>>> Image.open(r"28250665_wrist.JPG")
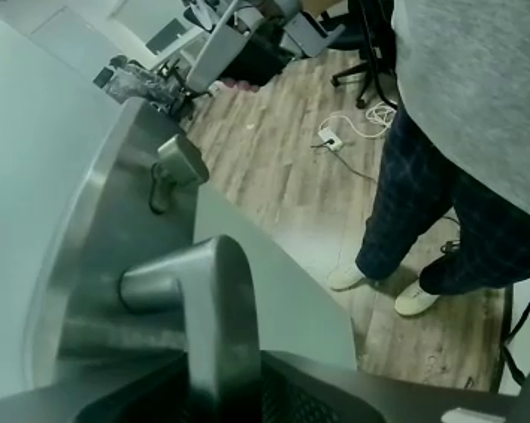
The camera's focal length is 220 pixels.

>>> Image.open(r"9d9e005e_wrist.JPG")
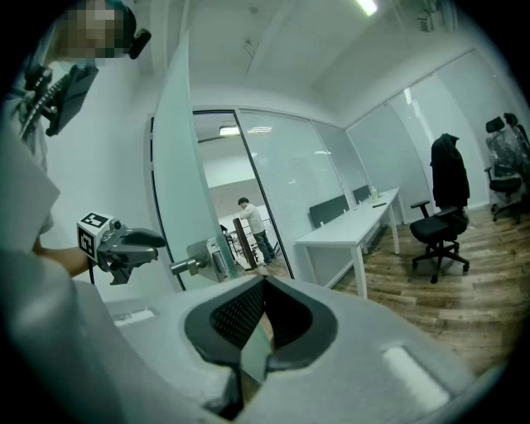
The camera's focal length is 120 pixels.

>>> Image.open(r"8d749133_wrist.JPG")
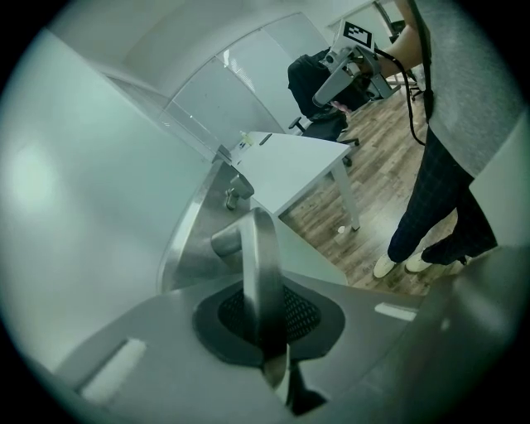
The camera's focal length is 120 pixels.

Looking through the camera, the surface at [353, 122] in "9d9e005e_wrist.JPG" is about 199 centimetres away.
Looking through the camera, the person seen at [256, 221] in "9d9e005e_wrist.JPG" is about 240 centimetres away.
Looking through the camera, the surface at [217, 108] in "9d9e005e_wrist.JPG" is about 104 centimetres away.
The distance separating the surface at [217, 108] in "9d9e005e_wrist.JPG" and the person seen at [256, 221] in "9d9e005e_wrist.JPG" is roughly 189 centimetres.
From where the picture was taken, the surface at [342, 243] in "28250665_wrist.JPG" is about 103 centimetres away.
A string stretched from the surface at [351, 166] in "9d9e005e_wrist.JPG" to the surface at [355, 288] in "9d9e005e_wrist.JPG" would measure 193 centimetres.
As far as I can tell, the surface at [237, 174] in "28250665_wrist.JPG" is 163 centimetres from the camera.
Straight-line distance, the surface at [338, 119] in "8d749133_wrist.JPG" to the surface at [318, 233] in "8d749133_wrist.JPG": 109 centimetres.
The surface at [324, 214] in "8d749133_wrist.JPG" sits 111 centimetres from the camera.
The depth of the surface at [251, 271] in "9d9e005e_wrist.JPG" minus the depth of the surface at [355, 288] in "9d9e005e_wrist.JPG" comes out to 163 centimetres.
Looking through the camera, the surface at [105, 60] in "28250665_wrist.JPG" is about 238 centimetres away.
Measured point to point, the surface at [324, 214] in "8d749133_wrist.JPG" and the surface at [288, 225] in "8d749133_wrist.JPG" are 41 centimetres apart.
